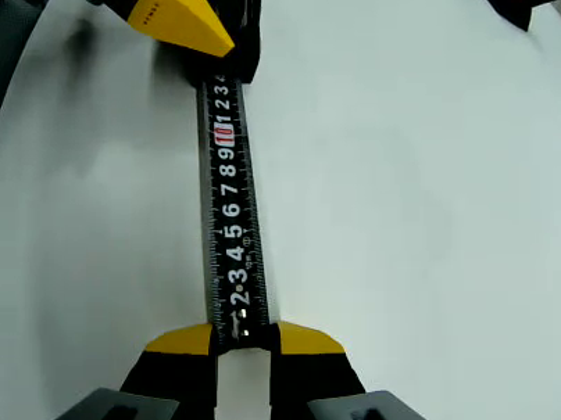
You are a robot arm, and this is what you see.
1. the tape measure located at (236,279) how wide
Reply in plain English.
Close to 2.3 centimetres.
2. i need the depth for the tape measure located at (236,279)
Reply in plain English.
Roughly 11.1 centimetres from the viewpoint.
